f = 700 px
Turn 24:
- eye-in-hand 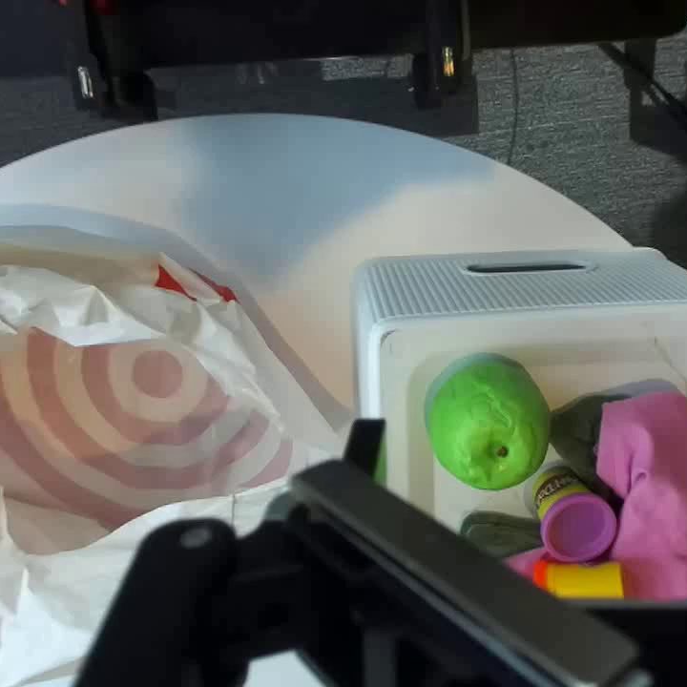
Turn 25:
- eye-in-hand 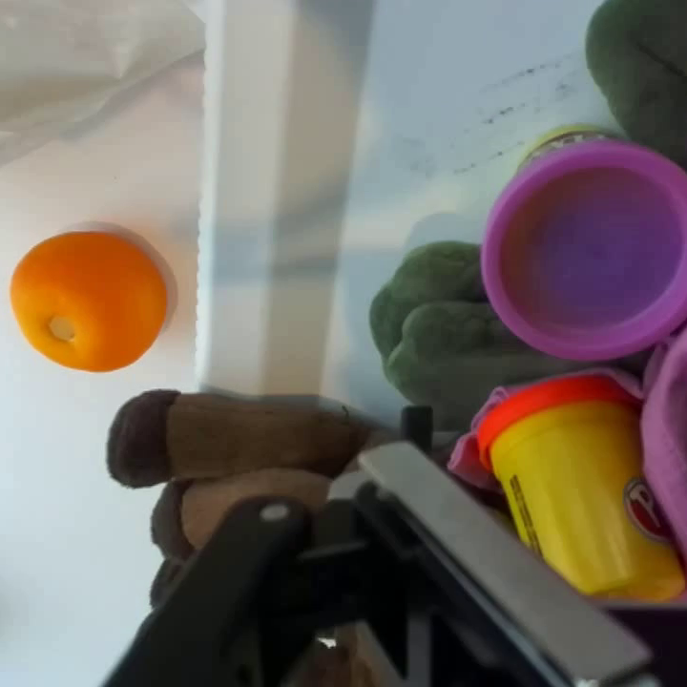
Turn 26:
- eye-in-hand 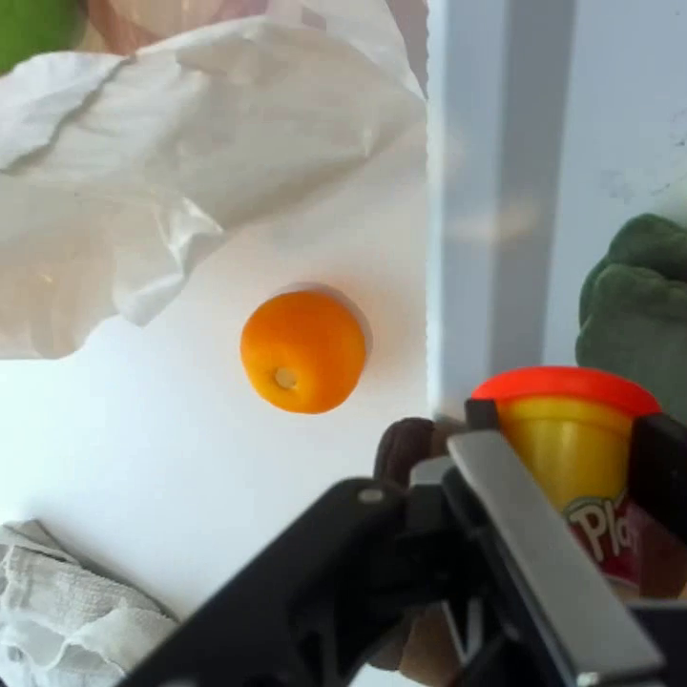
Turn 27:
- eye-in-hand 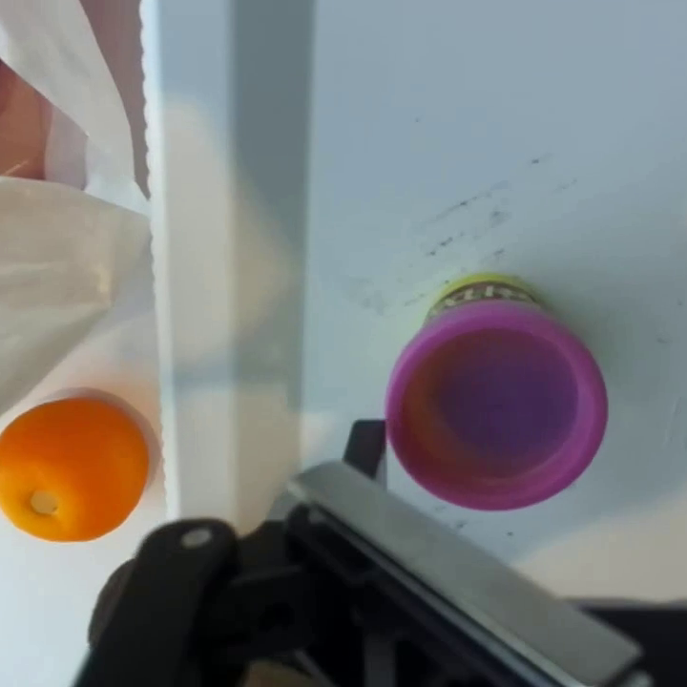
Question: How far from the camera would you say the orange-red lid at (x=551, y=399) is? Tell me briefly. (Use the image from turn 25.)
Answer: That's 18.1 cm.

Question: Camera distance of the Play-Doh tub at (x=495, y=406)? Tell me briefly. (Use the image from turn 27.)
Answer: I'd estimate 16.6 cm.

